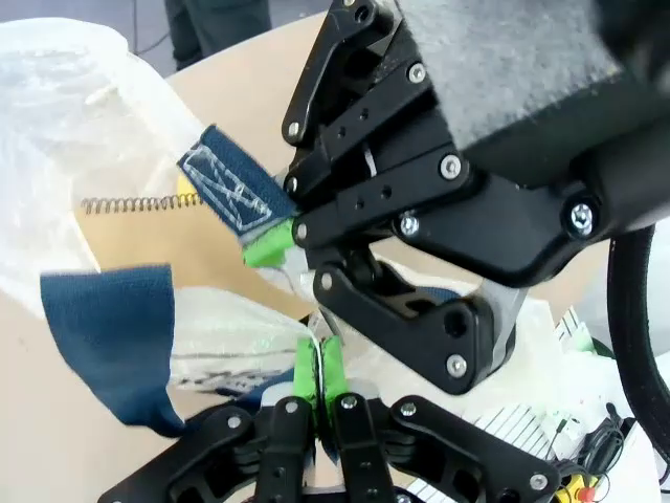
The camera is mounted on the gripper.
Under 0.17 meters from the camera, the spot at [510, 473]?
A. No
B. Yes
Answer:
B. Yes
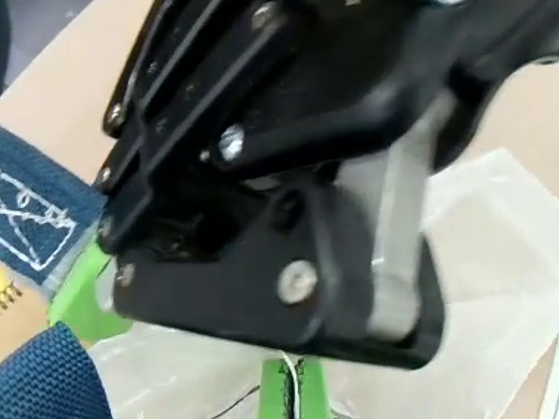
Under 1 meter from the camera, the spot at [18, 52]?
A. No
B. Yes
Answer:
A. No
